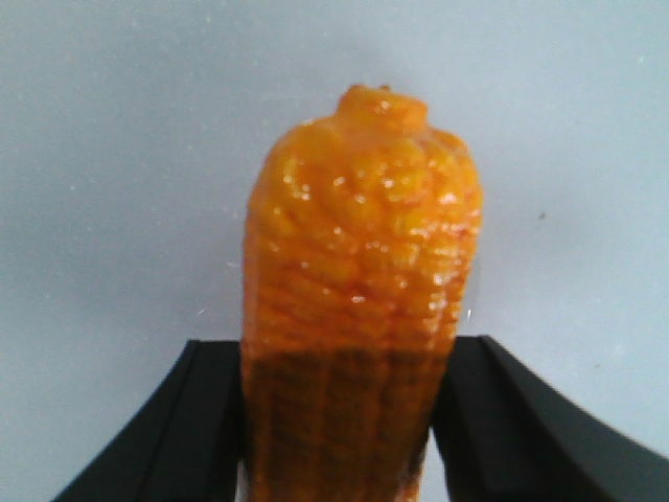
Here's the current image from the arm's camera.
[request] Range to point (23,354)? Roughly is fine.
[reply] 14 cm.
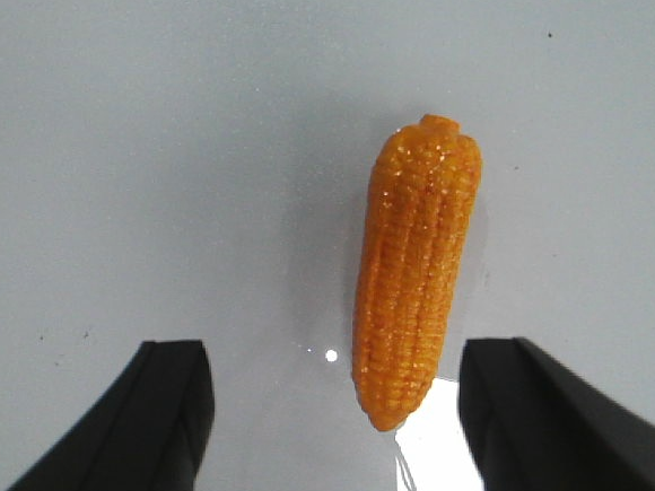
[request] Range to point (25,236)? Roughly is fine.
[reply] 28 cm.
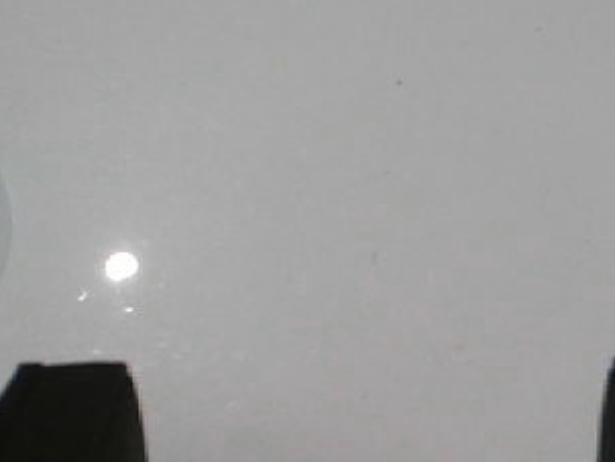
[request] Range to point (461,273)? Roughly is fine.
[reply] 49 cm.
